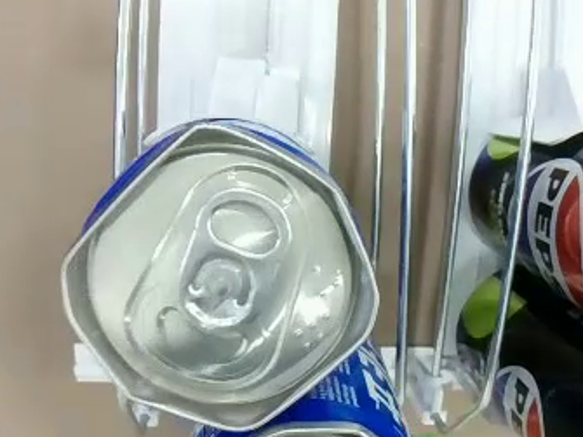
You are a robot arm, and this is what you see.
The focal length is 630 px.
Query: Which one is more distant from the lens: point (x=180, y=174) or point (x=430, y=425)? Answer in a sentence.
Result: Point (x=430, y=425) is further.
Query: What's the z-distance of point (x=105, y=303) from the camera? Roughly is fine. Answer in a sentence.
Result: It's about 10 cm away.
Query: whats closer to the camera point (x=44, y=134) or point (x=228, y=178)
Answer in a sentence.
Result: Point (x=228, y=178) is closest.
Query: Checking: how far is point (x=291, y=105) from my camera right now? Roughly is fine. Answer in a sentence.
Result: That's 24 cm.
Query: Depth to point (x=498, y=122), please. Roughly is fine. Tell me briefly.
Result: Close to 25 cm.
